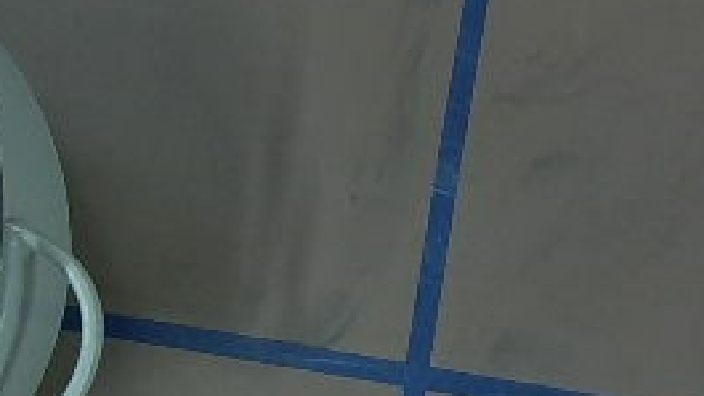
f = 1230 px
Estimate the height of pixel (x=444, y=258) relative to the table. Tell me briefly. Measured up from the table, pixel (x=444, y=258) is at 0.0 cm.
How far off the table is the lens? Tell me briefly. The lens's height over the table is 50.8 cm.
